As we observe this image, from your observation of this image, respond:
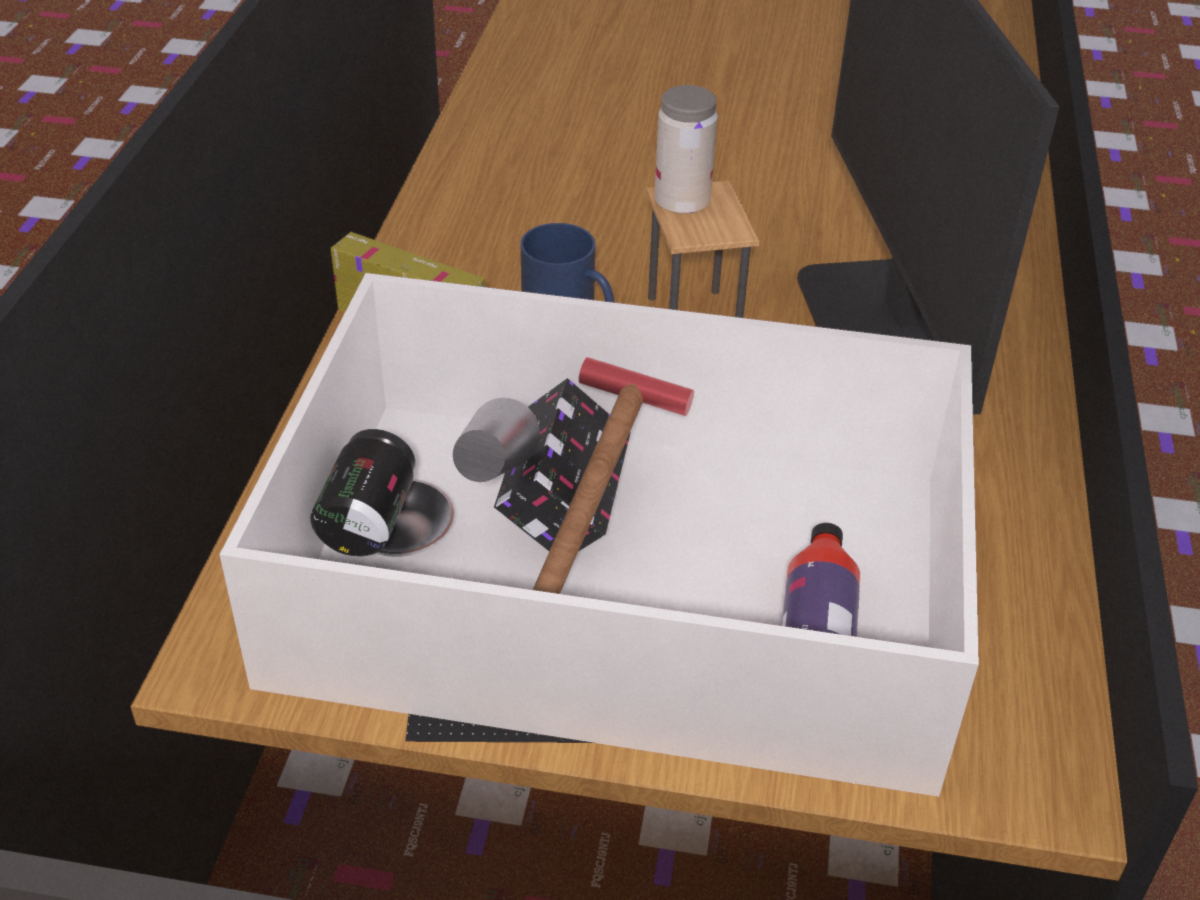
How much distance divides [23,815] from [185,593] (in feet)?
1.403

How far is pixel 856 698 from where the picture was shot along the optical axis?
1.141m

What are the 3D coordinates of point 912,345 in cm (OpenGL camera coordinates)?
(29.9, 10.0, -138.5)

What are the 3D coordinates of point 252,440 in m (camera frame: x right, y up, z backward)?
(-0.508, 0.014, -2.115)

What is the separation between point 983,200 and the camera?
1.367 meters

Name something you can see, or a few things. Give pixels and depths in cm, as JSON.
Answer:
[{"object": "jar", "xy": [685, 149], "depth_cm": 153.2}]

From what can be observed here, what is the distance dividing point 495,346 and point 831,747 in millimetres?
542

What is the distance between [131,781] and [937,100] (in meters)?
1.275

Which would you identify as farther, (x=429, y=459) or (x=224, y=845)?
(x=224, y=845)

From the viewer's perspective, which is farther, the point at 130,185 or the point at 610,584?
the point at 130,185

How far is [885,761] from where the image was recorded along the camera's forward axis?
1187 millimetres

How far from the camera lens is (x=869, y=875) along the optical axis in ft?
7.211

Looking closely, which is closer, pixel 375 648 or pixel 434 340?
pixel 375 648

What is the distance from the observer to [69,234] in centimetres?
151.0

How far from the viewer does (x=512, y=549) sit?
1.404 metres

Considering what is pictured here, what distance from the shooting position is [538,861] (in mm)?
2205

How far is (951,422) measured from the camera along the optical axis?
1.374 metres

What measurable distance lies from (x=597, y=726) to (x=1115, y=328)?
700 millimetres
